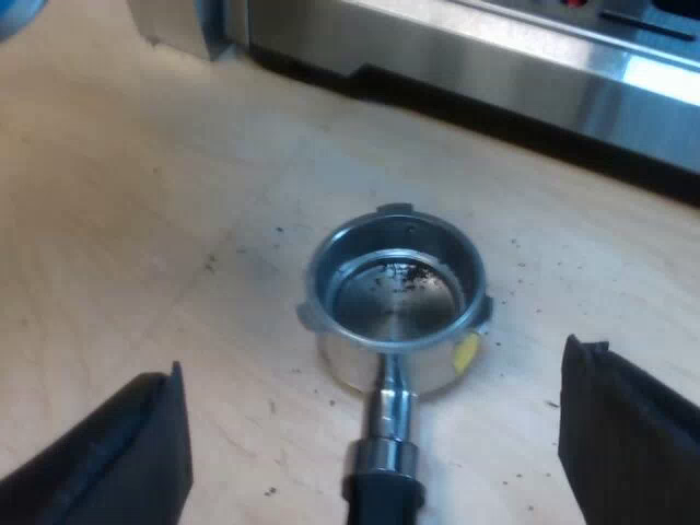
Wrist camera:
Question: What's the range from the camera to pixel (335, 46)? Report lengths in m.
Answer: Approx. 0.309 m.

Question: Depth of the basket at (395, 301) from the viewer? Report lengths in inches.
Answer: Approx. 9.7 in.

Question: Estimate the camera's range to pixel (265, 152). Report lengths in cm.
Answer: Approx. 31.3 cm.

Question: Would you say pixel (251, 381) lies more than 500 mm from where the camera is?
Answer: No.

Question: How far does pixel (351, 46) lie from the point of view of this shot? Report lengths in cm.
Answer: Approx. 30.4 cm.

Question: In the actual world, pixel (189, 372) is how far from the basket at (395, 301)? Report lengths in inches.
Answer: Approx. 3.2 in.

